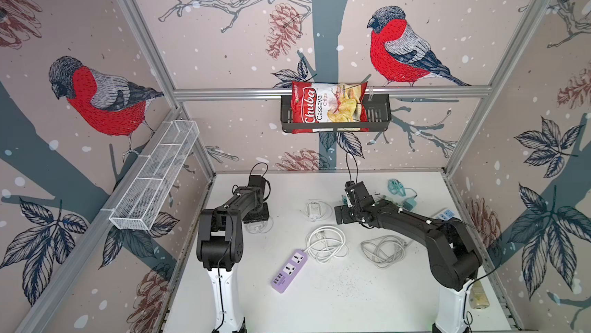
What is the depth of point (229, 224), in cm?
58.7
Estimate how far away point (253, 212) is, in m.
0.889
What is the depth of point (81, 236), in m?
0.593
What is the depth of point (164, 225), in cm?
92.0
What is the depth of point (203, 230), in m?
0.586
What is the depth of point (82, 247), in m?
0.573
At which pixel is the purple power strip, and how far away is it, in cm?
(289, 272), 87.9 cm
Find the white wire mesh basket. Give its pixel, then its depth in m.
(142, 201), 0.730 m
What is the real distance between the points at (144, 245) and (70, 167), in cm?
32.5
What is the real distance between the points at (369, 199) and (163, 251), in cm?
76.3
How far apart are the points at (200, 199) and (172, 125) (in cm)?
40.5
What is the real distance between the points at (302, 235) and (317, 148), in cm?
43.5
